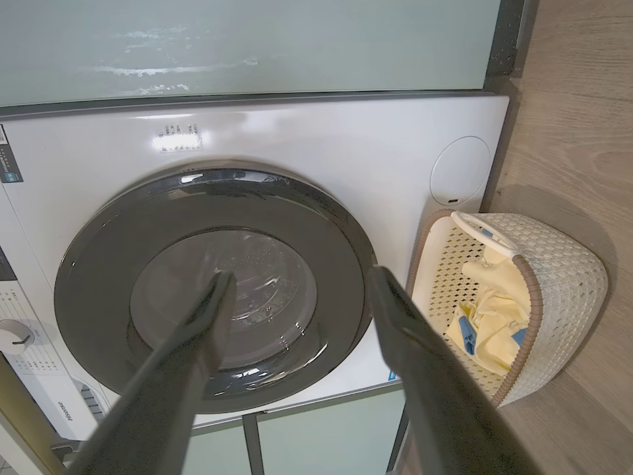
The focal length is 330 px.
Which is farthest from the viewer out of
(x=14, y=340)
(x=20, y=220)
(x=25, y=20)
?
(x=14, y=340)

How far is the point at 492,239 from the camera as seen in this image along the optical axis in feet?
1.24

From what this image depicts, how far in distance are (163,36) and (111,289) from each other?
1.087ft

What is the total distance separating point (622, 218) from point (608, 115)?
0.12 metres

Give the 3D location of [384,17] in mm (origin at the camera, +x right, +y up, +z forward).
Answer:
(81, 265, 385)

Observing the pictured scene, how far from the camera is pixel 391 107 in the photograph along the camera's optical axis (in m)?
0.44

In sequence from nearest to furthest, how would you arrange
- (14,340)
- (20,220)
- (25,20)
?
1. (25,20)
2. (20,220)
3. (14,340)

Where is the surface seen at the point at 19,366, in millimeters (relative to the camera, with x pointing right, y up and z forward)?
(-460, -200, 464)

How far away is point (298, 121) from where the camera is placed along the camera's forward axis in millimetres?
411

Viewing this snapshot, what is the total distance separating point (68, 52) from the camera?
1.024ft

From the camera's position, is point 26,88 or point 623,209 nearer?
point 26,88

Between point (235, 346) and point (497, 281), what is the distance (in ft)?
1.46

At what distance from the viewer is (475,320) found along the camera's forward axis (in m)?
0.53

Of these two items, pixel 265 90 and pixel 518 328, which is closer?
pixel 265 90

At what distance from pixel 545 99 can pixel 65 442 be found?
982 millimetres

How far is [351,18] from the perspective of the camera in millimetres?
375

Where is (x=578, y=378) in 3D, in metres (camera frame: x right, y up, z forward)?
(0.372, -0.200, 0.459)

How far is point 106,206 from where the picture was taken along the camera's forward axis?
1.215ft

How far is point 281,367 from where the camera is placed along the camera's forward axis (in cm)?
59.5

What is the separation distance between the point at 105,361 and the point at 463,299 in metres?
0.61

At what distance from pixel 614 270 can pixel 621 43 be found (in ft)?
0.87

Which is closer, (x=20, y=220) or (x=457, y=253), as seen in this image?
(x=20, y=220)

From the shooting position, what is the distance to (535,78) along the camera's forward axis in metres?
0.47
